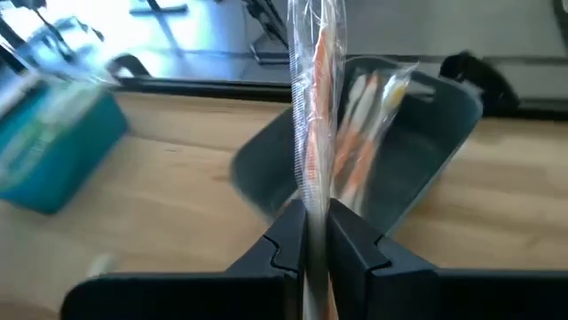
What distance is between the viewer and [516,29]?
1727mm

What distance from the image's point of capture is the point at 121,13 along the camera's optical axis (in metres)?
3.002

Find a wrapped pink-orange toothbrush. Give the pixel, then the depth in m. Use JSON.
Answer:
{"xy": [317, 107], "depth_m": 0.106}

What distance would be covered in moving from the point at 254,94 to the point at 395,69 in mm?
207

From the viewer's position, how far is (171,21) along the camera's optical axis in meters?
2.659

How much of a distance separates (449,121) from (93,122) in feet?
1.425

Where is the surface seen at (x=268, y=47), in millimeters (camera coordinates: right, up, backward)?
(-153, 803, -2060)

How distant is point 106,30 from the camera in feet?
9.296

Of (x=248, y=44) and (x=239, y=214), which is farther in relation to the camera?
(x=248, y=44)

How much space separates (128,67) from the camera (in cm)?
52.6

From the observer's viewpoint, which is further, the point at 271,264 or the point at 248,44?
the point at 248,44

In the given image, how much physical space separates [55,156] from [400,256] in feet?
1.398

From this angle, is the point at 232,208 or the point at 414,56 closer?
the point at 232,208

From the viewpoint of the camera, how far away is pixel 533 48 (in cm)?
160.4

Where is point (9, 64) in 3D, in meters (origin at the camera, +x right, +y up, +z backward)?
(-1.739, 0.589, -1.771)

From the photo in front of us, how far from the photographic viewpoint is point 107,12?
3.089 meters

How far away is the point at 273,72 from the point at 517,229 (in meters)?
1.777

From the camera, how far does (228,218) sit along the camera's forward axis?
0.315 m
